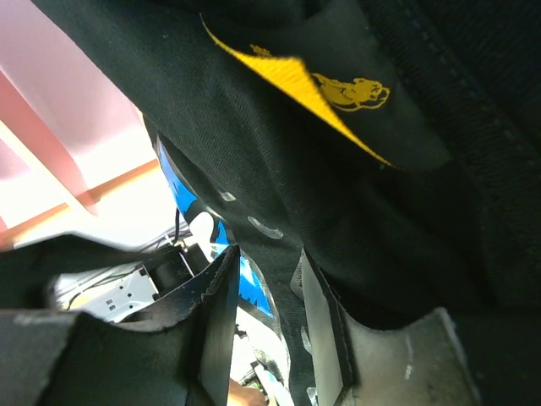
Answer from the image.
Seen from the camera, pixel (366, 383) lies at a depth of 2.4 in.
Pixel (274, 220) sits 4.8 in from the camera.
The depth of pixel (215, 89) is 4.0 in.
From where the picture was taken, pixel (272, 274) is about 6.3 in away.
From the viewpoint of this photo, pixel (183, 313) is 2.9 in away.
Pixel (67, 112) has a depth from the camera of 22.3 in.
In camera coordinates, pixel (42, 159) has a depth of 18.6 in.
